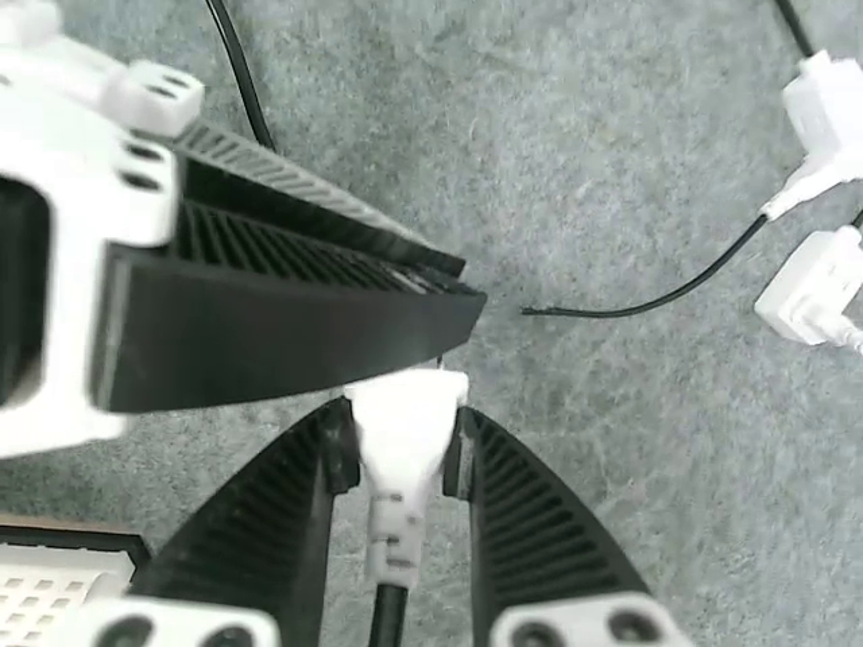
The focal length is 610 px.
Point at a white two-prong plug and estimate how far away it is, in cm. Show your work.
Pixel: (804, 302)
Edge pixels: (809, 236), (809, 344)
Size in the image = 344 - 236 = 108 px
True size: about 5.4 cm
Depth = focal length * true size / size in the image = 610 * 5.4 / 108 = 30.5 cm
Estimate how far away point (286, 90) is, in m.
0.249
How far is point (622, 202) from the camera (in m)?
0.281
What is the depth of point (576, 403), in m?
0.289
